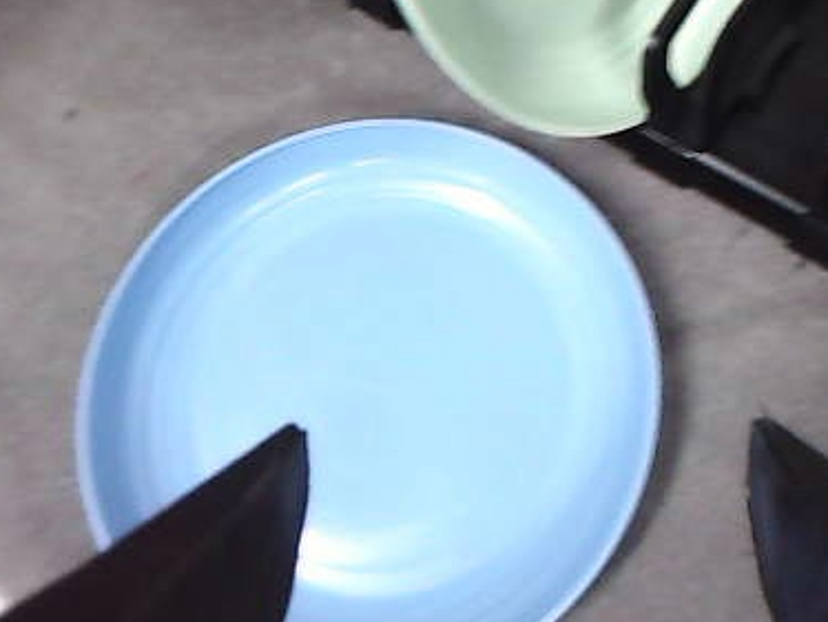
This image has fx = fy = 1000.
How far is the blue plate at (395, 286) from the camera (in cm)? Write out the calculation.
True size ≈ 19.9 cm
Edge pixels: (168, 215), (586, 588)
Size in pixels = sqrt((586 - 168)^2 + (588 - 215)^2) = 560 px
Distance = focal length * true size / size in pixels = 1000 * 19.9 / 560 = 35.5 cm
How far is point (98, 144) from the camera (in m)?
0.412
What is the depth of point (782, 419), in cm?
35.9
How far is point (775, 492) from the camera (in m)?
0.105
